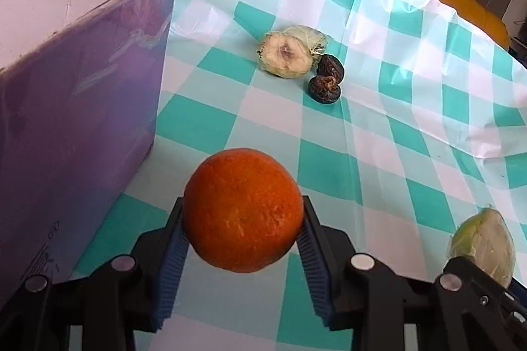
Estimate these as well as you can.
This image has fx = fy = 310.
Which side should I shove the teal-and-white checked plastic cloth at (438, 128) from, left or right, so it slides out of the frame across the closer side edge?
Left.
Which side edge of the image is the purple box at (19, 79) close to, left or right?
Left.
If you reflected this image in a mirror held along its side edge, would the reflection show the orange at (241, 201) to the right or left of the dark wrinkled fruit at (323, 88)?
Right.
